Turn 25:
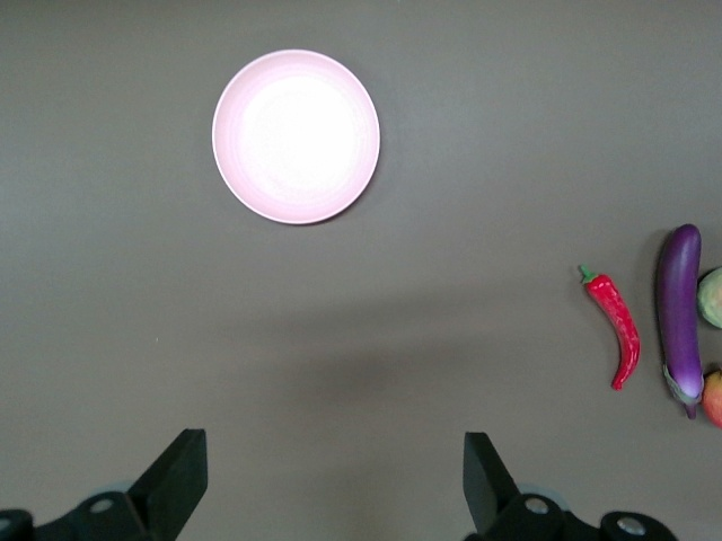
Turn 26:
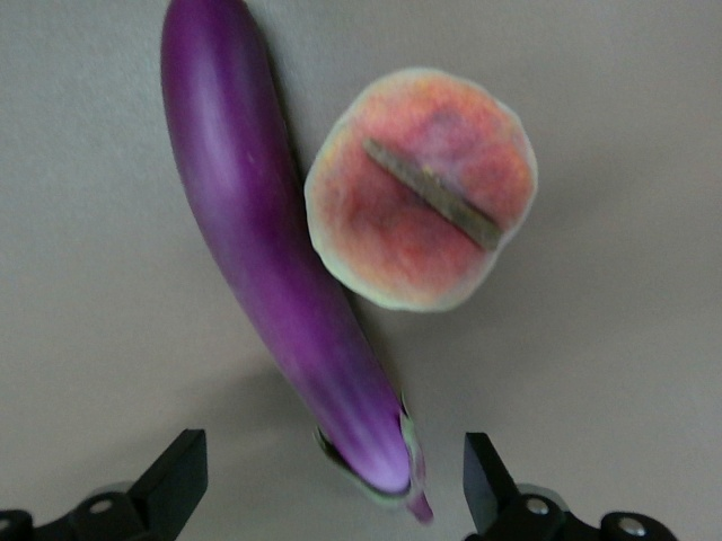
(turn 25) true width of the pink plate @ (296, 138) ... 7.8 inches
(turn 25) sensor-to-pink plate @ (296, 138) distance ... 20.8 inches
